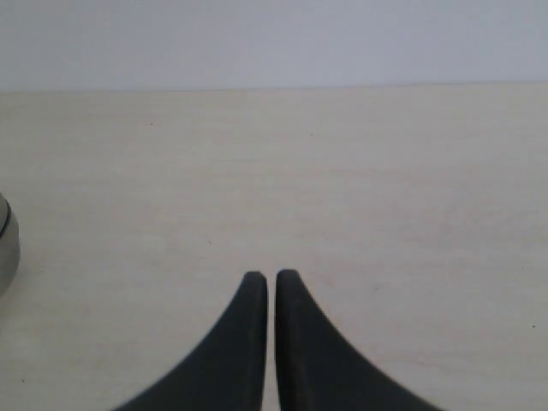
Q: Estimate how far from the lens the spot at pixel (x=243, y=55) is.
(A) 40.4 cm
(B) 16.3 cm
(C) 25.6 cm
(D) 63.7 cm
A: (D)
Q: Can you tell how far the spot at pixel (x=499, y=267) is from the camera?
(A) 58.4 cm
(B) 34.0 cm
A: (B)
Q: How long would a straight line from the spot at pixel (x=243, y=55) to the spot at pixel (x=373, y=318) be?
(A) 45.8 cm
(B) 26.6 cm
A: (A)
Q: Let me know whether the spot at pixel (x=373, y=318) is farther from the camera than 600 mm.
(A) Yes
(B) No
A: (B)
